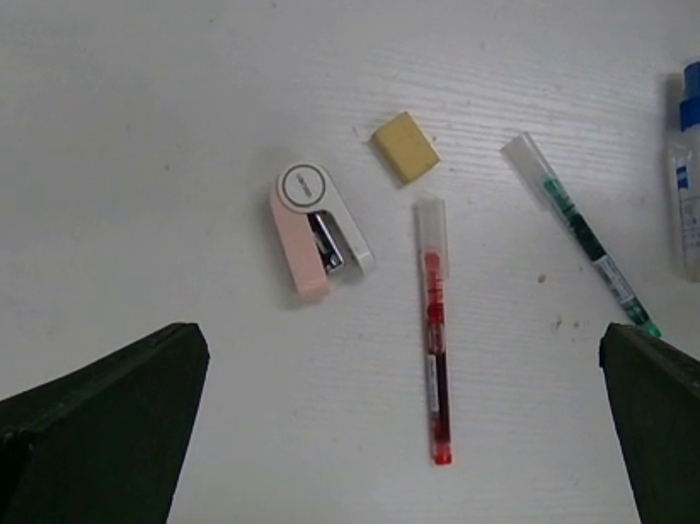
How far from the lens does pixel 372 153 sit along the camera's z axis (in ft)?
1.175

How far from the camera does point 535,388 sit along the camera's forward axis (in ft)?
1.172

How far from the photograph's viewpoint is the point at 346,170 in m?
0.356

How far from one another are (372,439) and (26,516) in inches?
10.59

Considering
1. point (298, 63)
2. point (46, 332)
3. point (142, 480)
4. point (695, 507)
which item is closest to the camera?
point (695, 507)

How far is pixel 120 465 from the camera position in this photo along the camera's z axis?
0.378 feet

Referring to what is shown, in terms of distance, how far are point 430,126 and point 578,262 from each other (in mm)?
113

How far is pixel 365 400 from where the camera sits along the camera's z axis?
1.141 feet

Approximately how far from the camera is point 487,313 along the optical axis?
358 millimetres

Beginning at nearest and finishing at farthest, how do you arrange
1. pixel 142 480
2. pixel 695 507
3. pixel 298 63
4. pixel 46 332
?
1. pixel 695 507
2. pixel 142 480
3. pixel 46 332
4. pixel 298 63

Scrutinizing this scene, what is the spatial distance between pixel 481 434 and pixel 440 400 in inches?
1.24

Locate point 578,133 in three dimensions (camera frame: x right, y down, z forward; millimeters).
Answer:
(131, -74, 371)

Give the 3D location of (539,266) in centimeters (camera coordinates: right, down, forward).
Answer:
(10.6, 0.2, 36.3)

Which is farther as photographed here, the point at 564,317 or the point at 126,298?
the point at 564,317

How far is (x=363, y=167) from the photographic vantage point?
0.357m

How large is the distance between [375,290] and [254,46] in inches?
5.60

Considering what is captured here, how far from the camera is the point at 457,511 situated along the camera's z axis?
1.142 feet

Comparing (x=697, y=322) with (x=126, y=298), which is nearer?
(x=126, y=298)

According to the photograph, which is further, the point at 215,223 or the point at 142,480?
the point at 215,223

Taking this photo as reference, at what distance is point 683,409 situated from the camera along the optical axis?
0.326 feet

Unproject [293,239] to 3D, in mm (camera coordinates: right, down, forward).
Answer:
(-26, -11, 329)

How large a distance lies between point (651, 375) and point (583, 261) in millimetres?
263

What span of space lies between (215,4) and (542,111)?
18.6 cm
